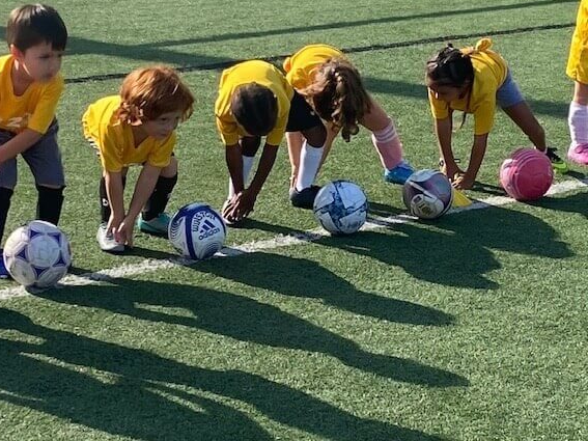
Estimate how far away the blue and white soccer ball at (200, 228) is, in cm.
520.7
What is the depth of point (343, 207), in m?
5.60
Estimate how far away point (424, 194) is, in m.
5.85
